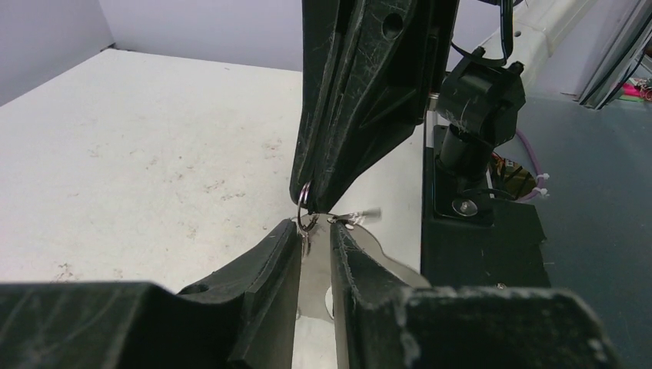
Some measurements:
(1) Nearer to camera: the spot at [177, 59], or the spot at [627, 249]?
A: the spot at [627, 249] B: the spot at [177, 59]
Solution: A: the spot at [627, 249]
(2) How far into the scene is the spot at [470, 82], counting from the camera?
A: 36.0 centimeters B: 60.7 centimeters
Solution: A: 36.0 centimeters
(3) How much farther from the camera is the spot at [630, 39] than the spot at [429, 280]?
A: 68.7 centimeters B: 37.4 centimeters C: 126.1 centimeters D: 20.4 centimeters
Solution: D: 20.4 centimeters
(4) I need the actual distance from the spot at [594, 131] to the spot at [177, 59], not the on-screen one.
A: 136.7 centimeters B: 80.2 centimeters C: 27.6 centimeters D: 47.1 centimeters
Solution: B: 80.2 centimeters
